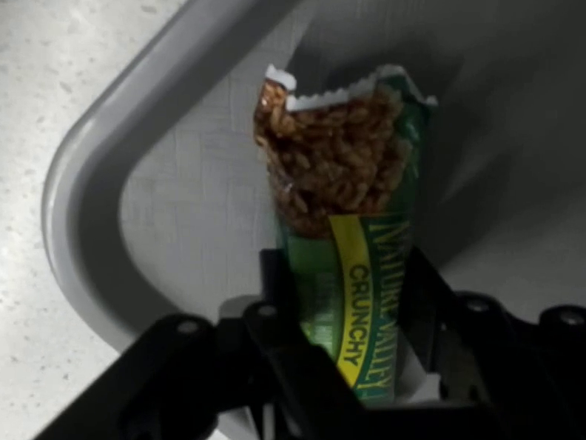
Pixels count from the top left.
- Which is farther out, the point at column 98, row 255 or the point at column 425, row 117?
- the point at column 98, row 255
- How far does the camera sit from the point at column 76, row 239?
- 0.163m
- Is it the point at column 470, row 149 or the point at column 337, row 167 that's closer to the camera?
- the point at column 337, row 167
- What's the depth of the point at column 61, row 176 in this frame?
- 0.151m
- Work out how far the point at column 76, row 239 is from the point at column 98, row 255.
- 0.012m
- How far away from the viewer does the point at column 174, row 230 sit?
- 0.178m
